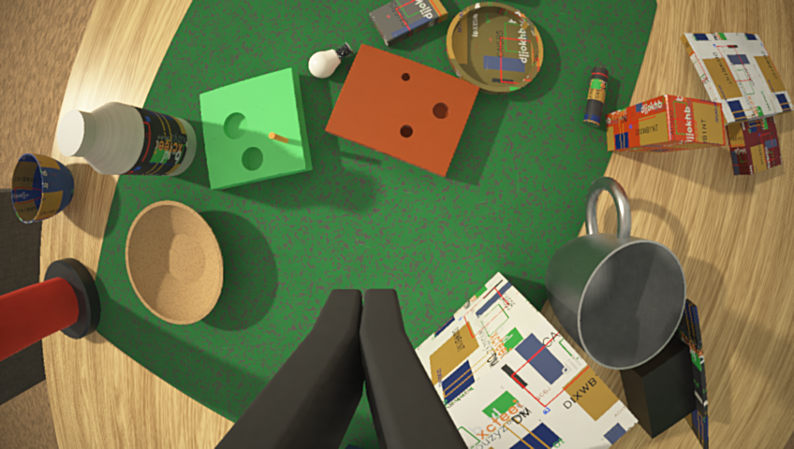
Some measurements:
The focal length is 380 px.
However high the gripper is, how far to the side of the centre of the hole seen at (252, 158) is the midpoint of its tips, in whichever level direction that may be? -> About 12 centimeters
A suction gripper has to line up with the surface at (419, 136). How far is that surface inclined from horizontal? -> About 0 deg
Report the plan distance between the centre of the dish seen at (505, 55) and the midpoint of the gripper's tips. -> About 17 centimeters
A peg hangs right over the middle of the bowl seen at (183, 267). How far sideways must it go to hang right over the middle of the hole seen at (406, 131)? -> About 22 centimeters
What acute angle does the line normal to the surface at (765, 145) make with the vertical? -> About 0 deg
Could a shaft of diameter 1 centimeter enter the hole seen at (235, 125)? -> Yes
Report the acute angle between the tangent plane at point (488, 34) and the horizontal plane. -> About 0 deg
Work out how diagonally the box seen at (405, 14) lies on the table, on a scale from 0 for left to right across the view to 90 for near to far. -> About 29 deg
